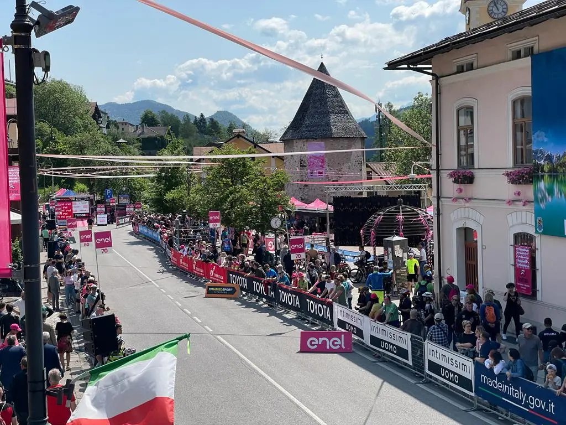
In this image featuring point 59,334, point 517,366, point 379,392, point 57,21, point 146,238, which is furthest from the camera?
point 146,238

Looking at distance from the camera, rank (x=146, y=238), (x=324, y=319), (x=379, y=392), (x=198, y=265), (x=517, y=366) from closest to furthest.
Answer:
1. (x=517, y=366)
2. (x=379, y=392)
3. (x=324, y=319)
4. (x=198, y=265)
5. (x=146, y=238)

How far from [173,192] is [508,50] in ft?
120

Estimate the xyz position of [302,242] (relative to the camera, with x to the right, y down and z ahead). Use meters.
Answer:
(0.75, 1.18, 26.05)

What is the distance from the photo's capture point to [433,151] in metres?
22.0

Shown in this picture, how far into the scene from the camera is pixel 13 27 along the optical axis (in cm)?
656

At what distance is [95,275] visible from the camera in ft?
108

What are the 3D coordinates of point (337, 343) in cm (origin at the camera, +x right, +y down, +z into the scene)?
(139, 334, 1692)

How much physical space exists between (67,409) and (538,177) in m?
12.9

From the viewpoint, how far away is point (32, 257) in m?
6.71

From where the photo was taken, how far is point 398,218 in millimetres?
30500

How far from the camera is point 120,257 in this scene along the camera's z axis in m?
41.0

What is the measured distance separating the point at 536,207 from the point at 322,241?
75.4 feet

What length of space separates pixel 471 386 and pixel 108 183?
2762 inches

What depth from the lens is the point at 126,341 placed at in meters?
18.6

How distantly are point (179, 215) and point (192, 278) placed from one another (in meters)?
17.2

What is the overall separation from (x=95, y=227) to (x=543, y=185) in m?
50.3

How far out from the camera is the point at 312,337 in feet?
55.6

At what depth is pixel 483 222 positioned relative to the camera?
65.7ft

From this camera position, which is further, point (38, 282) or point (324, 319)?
point (324, 319)

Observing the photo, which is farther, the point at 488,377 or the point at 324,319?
the point at 324,319

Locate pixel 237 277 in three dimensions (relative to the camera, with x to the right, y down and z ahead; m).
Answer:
(-1.76, 2.54, 26.05)

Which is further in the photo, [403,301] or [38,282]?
[403,301]
